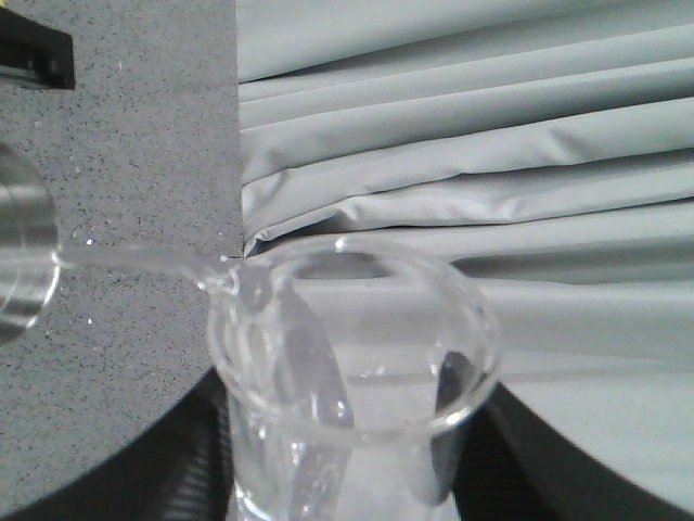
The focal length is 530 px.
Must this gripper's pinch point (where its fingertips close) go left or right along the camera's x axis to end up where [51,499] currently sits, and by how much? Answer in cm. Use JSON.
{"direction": "left", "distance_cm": 3.7}

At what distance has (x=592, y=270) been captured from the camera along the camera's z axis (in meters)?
0.54

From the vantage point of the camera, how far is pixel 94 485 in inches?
2.66

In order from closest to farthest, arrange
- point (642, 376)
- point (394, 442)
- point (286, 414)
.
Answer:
point (394, 442)
point (286, 414)
point (642, 376)

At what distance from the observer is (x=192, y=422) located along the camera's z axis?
0.08 metres

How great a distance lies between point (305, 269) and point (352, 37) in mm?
508

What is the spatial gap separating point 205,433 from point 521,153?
1.593 ft

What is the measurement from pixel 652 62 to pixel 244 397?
545 mm

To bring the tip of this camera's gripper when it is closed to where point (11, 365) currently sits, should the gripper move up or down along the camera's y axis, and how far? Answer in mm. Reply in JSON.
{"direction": "down", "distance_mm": 38}

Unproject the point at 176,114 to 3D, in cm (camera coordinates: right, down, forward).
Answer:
(-16.4, -12.6, 49.8)

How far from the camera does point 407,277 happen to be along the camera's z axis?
0.462 feet

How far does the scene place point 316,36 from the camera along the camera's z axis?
0.59m

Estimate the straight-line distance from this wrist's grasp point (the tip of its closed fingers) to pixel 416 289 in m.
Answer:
0.03

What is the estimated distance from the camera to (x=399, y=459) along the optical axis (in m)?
0.07

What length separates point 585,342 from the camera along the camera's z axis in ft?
1.77

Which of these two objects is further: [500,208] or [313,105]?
[313,105]

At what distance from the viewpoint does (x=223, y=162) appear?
0.58 m

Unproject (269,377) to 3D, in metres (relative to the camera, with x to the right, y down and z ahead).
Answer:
(-0.019, 0.030, 0.124)

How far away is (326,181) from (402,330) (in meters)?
0.46

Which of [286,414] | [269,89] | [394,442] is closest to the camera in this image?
[394,442]

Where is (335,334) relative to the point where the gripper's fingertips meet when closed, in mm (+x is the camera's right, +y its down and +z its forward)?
(-4, -12, 5)

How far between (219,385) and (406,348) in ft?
0.14

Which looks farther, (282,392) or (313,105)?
(313,105)

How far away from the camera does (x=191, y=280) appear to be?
50.9 cm

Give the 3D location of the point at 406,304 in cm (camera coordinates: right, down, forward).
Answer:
(1.3, 1.4, 12.9)

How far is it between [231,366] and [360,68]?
0.55 metres

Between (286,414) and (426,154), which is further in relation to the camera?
(426,154)
